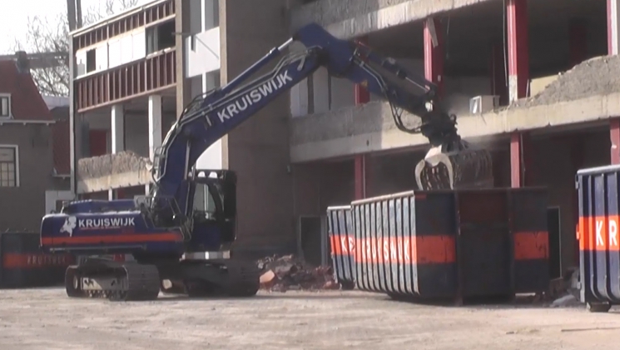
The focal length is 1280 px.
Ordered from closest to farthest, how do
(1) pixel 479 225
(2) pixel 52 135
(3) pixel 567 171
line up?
(1) pixel 479 225 → (3) pixel 567 171 → (2) pixel 52 135

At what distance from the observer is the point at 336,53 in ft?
90.5

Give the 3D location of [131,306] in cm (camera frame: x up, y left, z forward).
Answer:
(-268, 364, 2613)

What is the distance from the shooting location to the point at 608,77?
28144mm

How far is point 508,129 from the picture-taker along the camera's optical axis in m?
31.4

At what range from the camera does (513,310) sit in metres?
21.9

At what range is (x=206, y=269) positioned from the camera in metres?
29.5

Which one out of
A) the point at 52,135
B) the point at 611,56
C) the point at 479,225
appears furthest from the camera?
the point at 52,135

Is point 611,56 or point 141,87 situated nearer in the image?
point 611,56

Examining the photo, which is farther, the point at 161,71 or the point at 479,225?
the point at 161,71

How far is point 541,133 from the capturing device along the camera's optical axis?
107ft

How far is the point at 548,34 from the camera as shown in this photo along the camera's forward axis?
3880cm

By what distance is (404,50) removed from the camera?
1616 inches

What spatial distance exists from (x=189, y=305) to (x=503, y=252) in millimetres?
6621

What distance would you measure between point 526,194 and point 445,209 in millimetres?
1547

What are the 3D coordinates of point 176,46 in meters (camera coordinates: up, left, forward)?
(4.37, 4.56, 43.50)

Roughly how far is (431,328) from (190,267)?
11.9 metres

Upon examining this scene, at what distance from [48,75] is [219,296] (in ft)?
169

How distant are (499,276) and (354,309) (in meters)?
2.71

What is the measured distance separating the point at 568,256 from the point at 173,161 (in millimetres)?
13248

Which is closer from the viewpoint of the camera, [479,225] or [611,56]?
[479,225]

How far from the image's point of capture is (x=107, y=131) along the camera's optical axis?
57701mm

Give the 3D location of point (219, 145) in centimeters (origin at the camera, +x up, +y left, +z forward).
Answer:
(93, 286, 4037)
